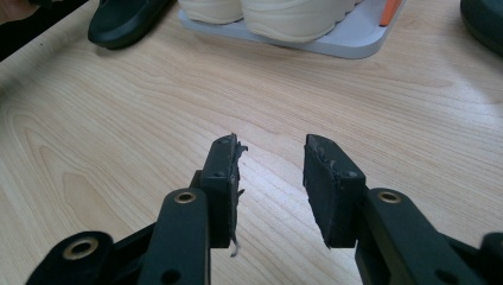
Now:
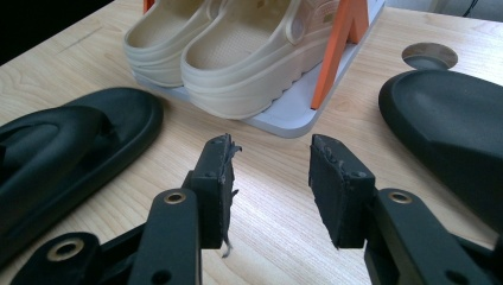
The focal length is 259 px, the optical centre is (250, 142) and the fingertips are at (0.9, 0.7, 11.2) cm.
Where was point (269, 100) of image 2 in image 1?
[332, 22]
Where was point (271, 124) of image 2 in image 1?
[336, 44]
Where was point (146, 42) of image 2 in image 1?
out of view
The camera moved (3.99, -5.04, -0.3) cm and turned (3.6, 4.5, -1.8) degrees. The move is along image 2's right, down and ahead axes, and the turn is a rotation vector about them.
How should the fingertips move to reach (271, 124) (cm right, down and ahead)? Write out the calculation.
Same point in image 1: (336, 44)
Lens distortion: small
Without the rotation = (336, 44) rotated by (-3.6, -4.5, 1.8) degrees = (315, 66)
Disparity in y = 66 - 124 = -58 px
Pixels from centre = 66 - 142 = -76 px
Depth = (focal length * move down - pixels from centre * move ahead) / disparity = (259 * (-5.04) - (-76) * (-0.3)) / (-58) = (-1305.36 - 22.8) / (-58) = -1328.16 / (-58) = 22.9 cm
Right of the camera = (x - centre x) * depth / focal length = (271 - 250) * 22.9 / 259 = 1.9 cm
Down from the camera = (y - centre y) * depth / focal length = (124 - 142) * 22.9 / 259 = -1.6 cm
From the fingertips = (right, down, depth) - fingertips = (1.9, -1.6, 22.9) - (0.9, 0.7, 11.2) = (1.0, -2.3, 11.7) cm
Would the fingertips close on that exact spot? no
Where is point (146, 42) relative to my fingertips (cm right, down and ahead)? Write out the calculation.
Same point in image 1: out of view, so can't triangulate
Depth: about 28.7 cm
Right of the camera: about -11.7 cm
Down from the camera: about -11.2 cm
From the fingertips = (right, down, depth) - fingertips = (-11.7, -11.2, 28.7) - (0.9, 0.7, 11.2) = (-12.6, -11.9, 17.5) cm
Would the fingertips close on that exact spot? no
